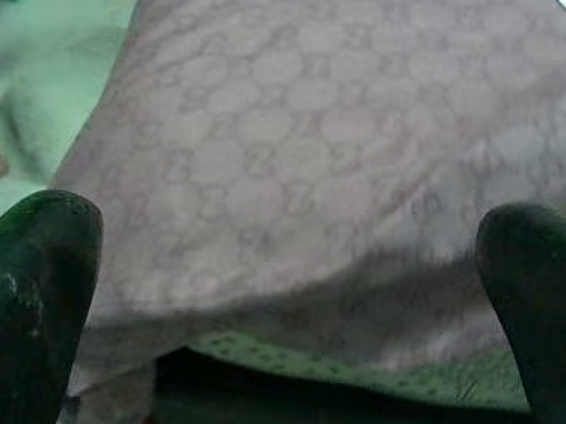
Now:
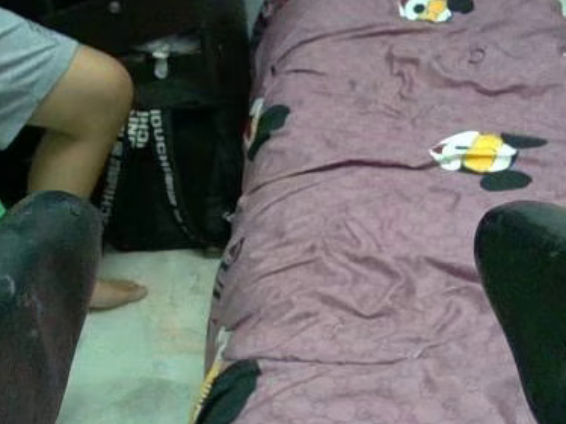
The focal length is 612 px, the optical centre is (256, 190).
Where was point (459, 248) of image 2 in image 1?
out of view
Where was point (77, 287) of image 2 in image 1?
on the gripper
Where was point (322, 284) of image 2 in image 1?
out of view
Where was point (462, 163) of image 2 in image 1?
out of view
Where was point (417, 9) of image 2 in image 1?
out of view
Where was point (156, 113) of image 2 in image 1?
out of view
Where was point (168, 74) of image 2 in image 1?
out of view
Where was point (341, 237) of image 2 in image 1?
out of view
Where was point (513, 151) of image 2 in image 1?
out of view
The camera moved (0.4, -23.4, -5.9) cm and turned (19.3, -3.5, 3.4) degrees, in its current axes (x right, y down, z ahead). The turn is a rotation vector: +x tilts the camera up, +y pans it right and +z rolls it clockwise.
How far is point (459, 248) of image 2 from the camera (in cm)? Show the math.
Same point in image 1: out of view, so can't triangulate
Estimated depth ≈ 60.2 cm
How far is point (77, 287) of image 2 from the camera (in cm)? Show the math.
Same point in image 1: it moves with the camera, so can't triangulate
Estimated depth ≈ 9.2 cm
